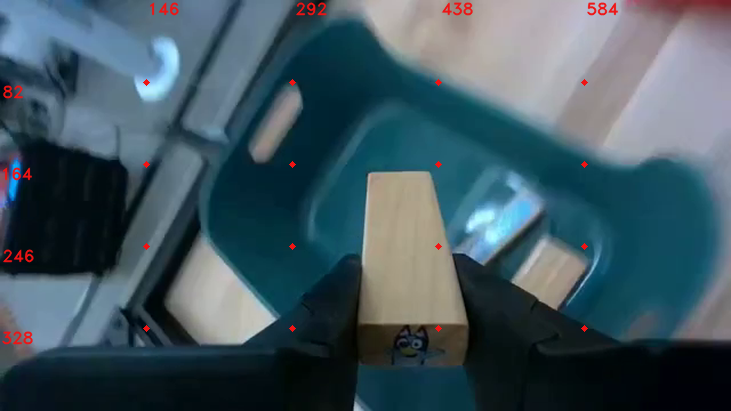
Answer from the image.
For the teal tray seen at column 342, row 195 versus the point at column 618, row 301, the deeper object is the teal tray seen at column 342, row 195.
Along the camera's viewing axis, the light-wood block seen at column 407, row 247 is 10 cm out.
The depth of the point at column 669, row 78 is 20 cm.
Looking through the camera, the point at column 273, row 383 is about 4 cm away.
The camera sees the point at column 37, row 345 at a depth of 183 cm.
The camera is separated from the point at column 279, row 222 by 25 cm.
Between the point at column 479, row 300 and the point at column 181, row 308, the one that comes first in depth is the point at column 479, row 300.
